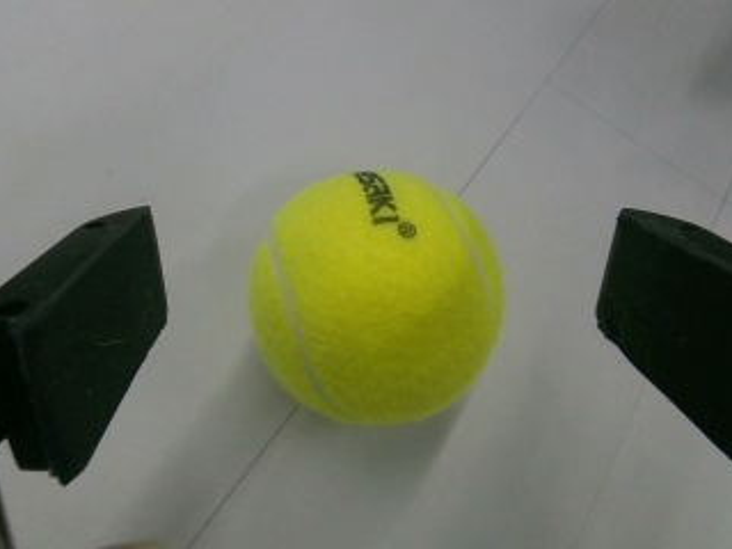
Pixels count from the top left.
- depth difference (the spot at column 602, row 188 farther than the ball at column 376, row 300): 10.9 cm
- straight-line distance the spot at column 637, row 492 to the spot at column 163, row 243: 17.2 cm
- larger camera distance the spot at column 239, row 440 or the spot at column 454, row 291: The spot at column 239, row 440
